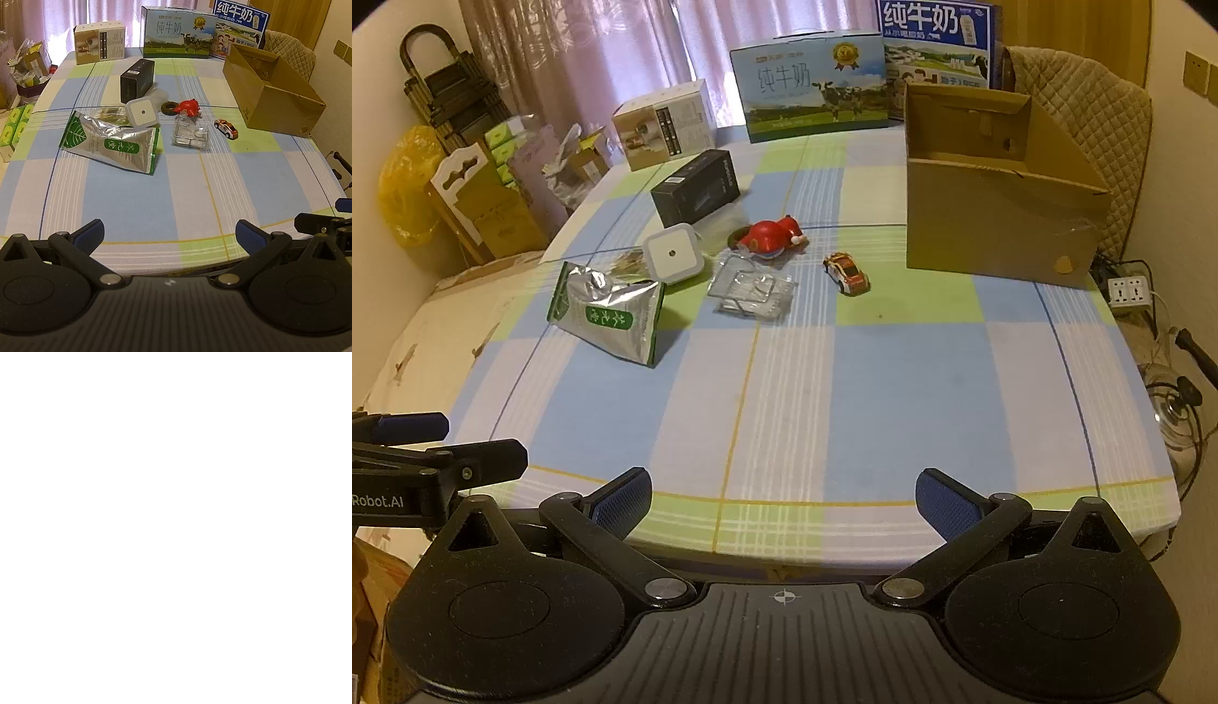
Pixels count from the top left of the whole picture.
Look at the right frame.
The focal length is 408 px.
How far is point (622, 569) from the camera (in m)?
0.06
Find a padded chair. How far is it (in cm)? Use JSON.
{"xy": [1078, 103], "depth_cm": 54.3}
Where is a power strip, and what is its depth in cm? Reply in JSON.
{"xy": [1128, 290], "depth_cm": 65.3}
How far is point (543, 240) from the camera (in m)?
1.17
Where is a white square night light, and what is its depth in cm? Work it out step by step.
Pixel: (672, 257)
Endpoints: (645, 265), (699, 245)
Span in the image = sqrt((699 - 645)**2 + (265 - 245)**2) = 58 px
Real span ~ 6.6 cm
Distance = focal length * real span / span in the image = 408 * 6.6 / 58 = 46.4 cm
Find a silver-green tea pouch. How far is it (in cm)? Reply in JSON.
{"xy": [607, 314], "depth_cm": 38.7}
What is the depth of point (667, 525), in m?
0.29
